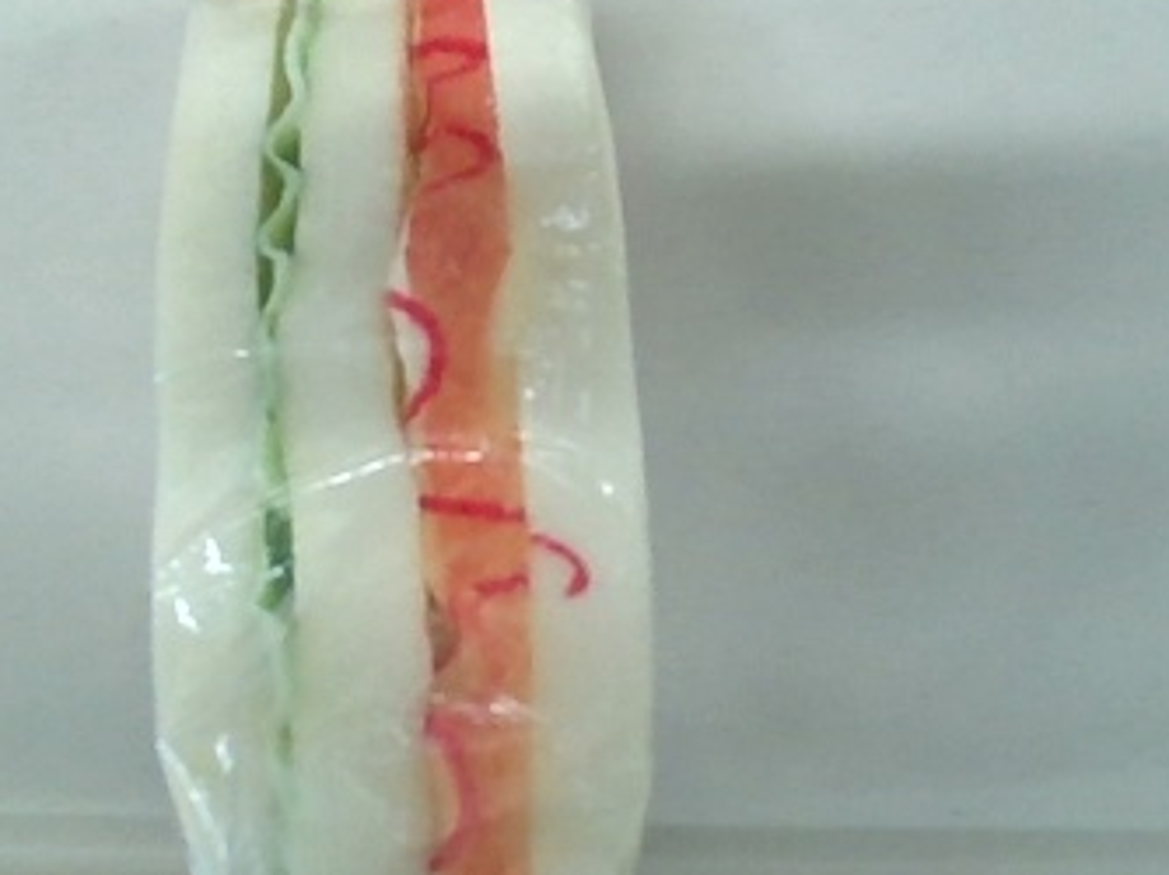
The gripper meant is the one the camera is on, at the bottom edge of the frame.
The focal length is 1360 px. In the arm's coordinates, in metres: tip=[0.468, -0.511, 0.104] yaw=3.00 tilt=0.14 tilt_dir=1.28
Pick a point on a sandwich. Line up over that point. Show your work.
Sandwich: pixel (407, 537)
Spot straight below the gripper: (426, 848)
Gap right in the picture ≈ 0.003 m
Gap up in the picture ≈ 0.053 m
Picture right, in the arm's axes = (cos(yaw), sin(yaw)) = (cos(3.00), sin(3.00)) = (-0.990, 0.141)
Picture up, in the arm's axes = (-sin(yaw), cos(yaw)) = (-0.141, -0.990)
Move = gap right × picture right + gap up × picture up = 0.003 × (-0.990, 0.141) + 0.053 × (-0.141, -0.990) = (-0.010, -0.052) m
New position = tip + move = (0.468, -0.511) + (-0.010, -0.052) = (0.458, -0.563) m
Length of the move = √((-0.010)² + (-0.052)²) = 0.053 m
Lined up to begin with (within 0.02 m)? 0.053 ≥ 0.02, so no
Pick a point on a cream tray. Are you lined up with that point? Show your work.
Cream tray: pixel (1079, 82)
Spot straight below the gripper: (426, 848)
Gap right in the picture ≈ 0.104 m
Gap up in the picture ≈ 0.083 m
Picture right, in the arm's axes = (cos(yaw), sin(yaw)) = (cos(3.00), sin(3.00)) = (-0.990, 0.141)
Picture up, in the arm's axes = (-sin(yaw), cos(yaw)) = (-0.141, -0.990)
Move = gap right × picture right + gap up × picture up = 0.104 × (-0.990, 0.141) + 0.083 × (-0.141, -0.990) = (-0.115, -0.068) m
New position = tip + move = (0.468, -0.511) + (-0.115, -0.068) = (0.353, -0.579) m
Length of the move = √((-0.115)² + (-0.068)²) = 0.134 m
Lined up (within 0.02 m)? 0.134 ≥ 0.02, so no
